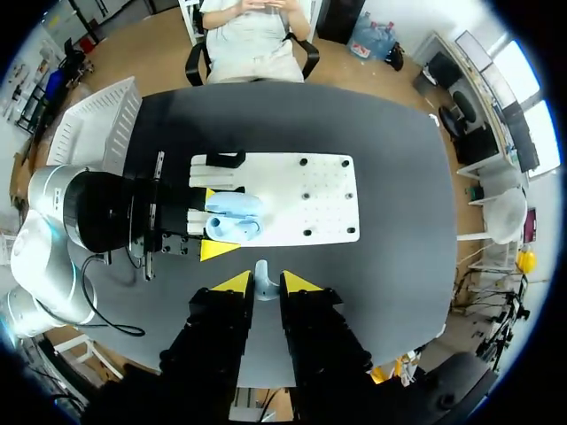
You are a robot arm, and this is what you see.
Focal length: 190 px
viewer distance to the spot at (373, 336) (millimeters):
289
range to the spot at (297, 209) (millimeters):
308
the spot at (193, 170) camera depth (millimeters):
306
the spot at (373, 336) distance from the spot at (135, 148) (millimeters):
660
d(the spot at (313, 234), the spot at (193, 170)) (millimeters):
233
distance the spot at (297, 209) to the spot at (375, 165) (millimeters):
193
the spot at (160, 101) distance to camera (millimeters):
332
